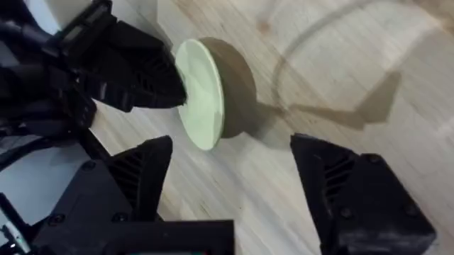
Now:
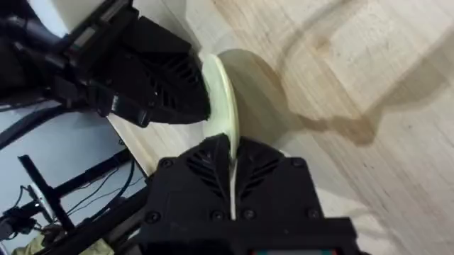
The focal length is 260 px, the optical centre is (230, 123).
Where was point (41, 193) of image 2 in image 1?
[18, 231]
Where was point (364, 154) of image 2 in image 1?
[308, 111]
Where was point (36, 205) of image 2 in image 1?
[12, 245]
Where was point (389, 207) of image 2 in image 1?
hidden
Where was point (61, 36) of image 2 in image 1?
[53, 33]
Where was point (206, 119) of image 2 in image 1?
[183, 104]
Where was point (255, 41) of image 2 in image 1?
[214, 33]
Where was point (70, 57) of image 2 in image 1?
[62, 48]
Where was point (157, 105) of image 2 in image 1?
[138, 89]
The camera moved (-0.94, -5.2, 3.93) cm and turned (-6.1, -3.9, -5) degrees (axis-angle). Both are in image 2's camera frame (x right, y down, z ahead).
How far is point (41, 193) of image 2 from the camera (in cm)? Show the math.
Match in image 1: (18, 231)
Lens distortion: small
With the camera's turn undone = (18, 231) rotated by (6.1, 3.9, 5) degrees = (46, 179)
Disparity in y = 179 - 193 = -14 px
Pixels from centre = 179 - 123 = 56 px
Depth = (focal length * move down - pixels from centre * move ahead) / disparity = (260 * (-5.2) - 56 * 3.93) / (-14) = (-1352 - 220.08) / (-14) = -1572.08 / (-14) = 112.3 cm
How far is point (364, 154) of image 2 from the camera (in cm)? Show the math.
Match in image 1: (308, 111)
Lens distortion: small
With the camera's turn undone = (308, 111) rotated by (6.1, 3.9, 5) degrees = (331, 90)
Disparity in y = 90 - 154 = -64 px
Pixels from centre = 90 - 123 = -33 px
Depth = (focal length * move down - pixels from centre * move ahead) / disparity = (260 * (-5.2) - (-33) * 3.93) / (-64) = (-1352 - (-129.69)) / (-64) = -1222.31 / (-64) = 19.1 cm
